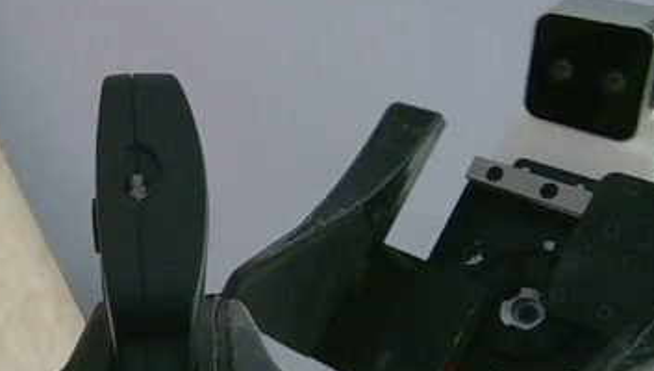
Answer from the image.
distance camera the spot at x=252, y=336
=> I'd say 130 mm.
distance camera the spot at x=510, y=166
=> I'd say 308 mm.
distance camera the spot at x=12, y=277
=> I'd say 712 mm.
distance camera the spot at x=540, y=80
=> I'd say 312 mm.
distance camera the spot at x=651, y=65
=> I'd say 289 mm.
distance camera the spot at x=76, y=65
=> I'd say 822 mm.
